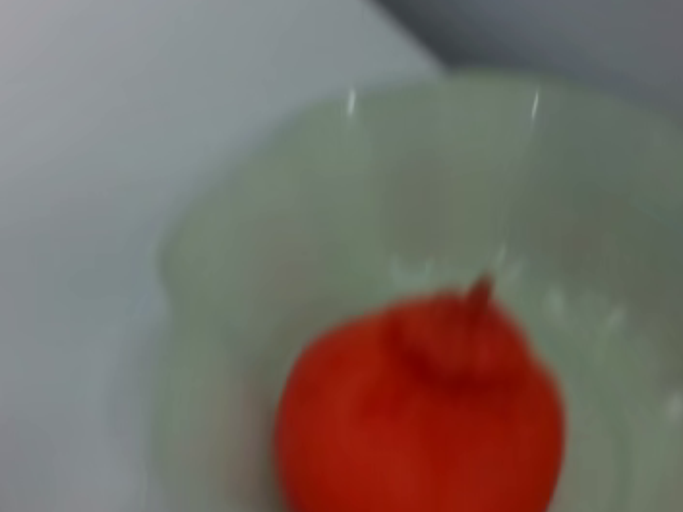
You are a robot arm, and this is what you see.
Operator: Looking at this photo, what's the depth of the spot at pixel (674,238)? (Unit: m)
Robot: 0.389 meters.
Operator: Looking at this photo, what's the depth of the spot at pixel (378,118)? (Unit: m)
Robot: 0.381 meters.
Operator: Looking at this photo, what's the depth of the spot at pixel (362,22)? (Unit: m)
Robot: 0.486 meters.
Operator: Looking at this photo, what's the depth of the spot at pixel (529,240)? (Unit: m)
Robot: 0.408 meters.
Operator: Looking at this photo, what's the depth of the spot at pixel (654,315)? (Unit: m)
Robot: 0.394 meters.
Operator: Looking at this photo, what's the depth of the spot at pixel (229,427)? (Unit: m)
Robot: 0.322 meters.
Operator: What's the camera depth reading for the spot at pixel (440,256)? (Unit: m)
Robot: 0.407 meters.
